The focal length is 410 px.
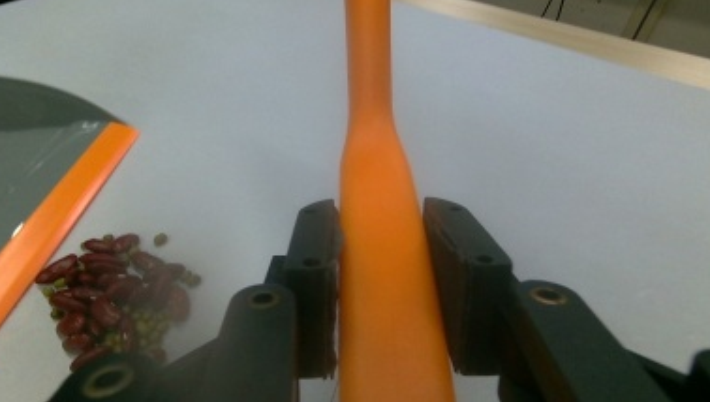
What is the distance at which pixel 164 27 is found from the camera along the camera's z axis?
1.139 ft

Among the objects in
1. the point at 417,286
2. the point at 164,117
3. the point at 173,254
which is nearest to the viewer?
the point at 417,286

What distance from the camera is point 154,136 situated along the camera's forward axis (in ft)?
0.789

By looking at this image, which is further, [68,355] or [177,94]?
[177,94]

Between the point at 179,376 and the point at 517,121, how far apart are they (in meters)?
0.243

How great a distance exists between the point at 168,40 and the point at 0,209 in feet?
0.623

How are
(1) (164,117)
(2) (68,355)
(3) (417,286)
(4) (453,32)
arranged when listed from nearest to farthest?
(3) (417,286)
(2) (68,355)
(1) (164,117)
(4) (453,32)

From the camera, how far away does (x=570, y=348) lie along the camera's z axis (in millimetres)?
55

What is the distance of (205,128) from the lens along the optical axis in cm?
24.6

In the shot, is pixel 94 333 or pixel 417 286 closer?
pixel 417 286

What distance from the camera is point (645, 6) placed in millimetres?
1146

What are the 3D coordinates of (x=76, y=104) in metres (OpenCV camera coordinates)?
(-0.176, -0.061, 0.251)

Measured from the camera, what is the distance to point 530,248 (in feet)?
0.608

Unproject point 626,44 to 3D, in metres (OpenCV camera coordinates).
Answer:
(0.242, -0.140, 0.371)

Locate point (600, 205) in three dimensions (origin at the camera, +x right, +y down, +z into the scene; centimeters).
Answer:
(12.2, 0.2, 20.5)

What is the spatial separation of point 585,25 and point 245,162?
1346 millimetres

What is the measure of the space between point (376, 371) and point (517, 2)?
56.57 inches

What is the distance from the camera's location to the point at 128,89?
277 millimetres

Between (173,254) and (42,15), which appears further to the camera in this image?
(42,15)

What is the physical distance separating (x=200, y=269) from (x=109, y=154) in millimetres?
103

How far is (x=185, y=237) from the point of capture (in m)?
0.187

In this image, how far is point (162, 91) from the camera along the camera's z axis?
27.5 cm

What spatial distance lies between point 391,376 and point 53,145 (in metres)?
0.252
